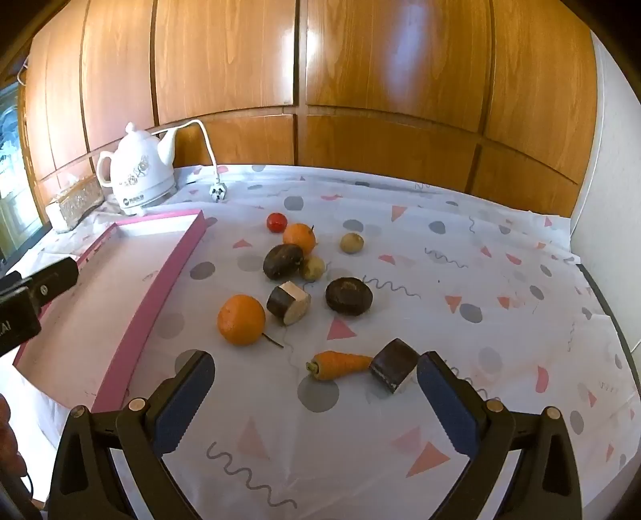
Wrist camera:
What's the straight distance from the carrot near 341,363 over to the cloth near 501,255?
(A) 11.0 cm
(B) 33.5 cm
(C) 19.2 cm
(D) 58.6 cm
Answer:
(B)
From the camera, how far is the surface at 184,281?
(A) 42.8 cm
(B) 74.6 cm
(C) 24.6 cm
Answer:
(C)
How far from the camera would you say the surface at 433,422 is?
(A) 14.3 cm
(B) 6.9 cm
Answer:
(A)
